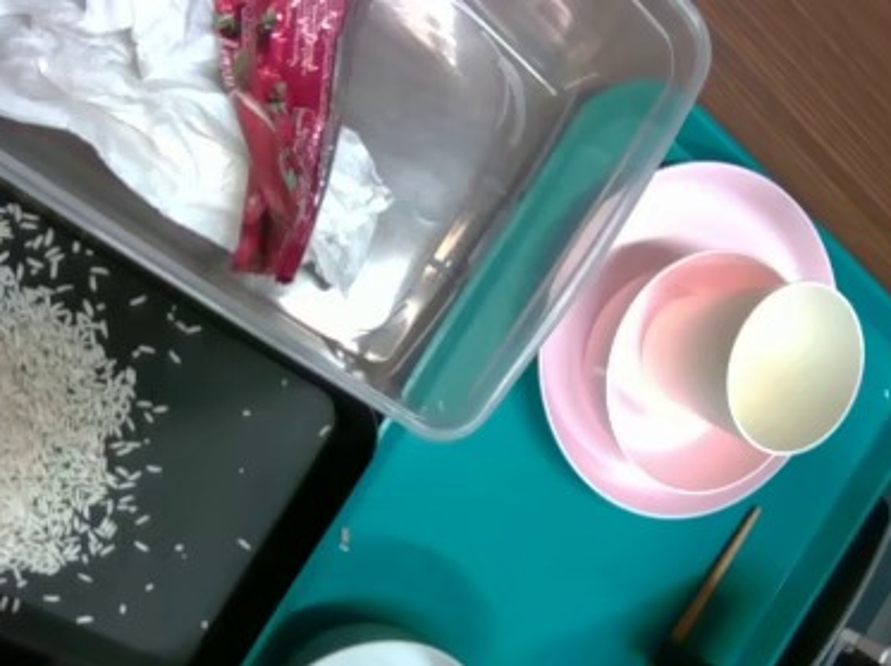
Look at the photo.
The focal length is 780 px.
Input: To widen the gap between the cup near (751, 354) and the red wrapper near (280, 34) by moving only the red wrapper near (280, 34), should it be shoved left or right in the image?
Output: left
Input: A person facing the same way as the camera: which side of the cup near (751, 354) is the red wrapper near (280, 34) on for them, right or left?
Output: left
